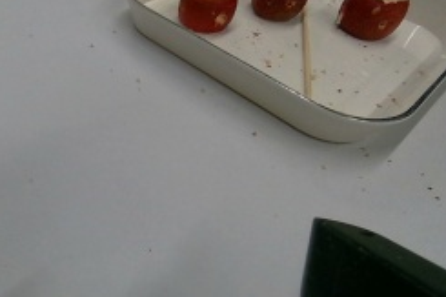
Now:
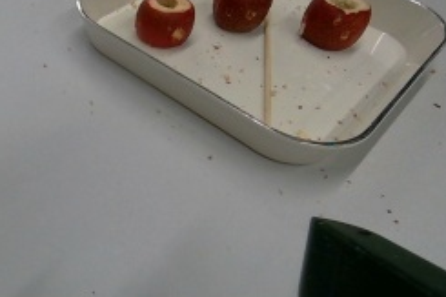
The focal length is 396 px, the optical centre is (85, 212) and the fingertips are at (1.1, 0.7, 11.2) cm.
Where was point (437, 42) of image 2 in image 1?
out of view
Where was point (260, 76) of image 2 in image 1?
[299, 62]
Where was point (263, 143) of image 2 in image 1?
[306, 120]
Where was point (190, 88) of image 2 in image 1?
[235, 66]
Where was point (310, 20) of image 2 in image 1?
[347, 10]
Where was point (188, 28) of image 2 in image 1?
[230, 13]
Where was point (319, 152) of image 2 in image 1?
[363, 129]
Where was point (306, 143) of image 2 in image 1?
[352, 118]
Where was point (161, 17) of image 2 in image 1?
[205, 2]
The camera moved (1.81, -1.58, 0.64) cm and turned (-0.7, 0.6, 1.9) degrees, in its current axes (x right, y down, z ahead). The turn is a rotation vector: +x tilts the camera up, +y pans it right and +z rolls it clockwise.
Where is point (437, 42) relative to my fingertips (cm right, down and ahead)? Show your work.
Match in image 1: out of view, so can't triangulate
Estimated depth ~ 19.5 cm
Right of the camera ~ 17.5 cm
Down from the camera ~ -8.4 cm
Offset = (right, down, depth) - fingertips = (17.5, -8.4, 19.5) - (1.1, 0.7, 11.2) = (16.4, -9.1, 8.3) cm
Would closing now pinch that exact spot? no
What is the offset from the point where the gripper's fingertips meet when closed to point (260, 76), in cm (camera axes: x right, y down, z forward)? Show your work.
Match in image 1: (299, 62)
Lens distortion: small
Corrected for the turn = (299, 62) rotated by (0.7, -0.6, -1.9) degrees = (290, 50)
Shift in x = 290 - 260 = 30 px
Pixels from centre = 290 - 85 = 205 px
Depth = (focal length * move right - pixels from centre * move ahead) / shift = (396 * 1.81 - 205 * 0.64) / 30 = (716.76 - 131.2) / 30 = 585.56 / 30 = 19.5 cm
Right of the camera = (x - centre x) * depth / focal length = (260 - 85) * 19.5 / 396 = 8.6 cm
Down from the camera = (y - centre y) * depth / focal length = (76 - 212) * 19.5 / 396 = -6.7 cm
Offset = (right, down, depth) - fingertips = (8.6, -6.7, 19.5) - (1.1, 0.7, 11.2) = (7.5, -7.4, 8.3) cm
Would closing now pinch that exact spot? no
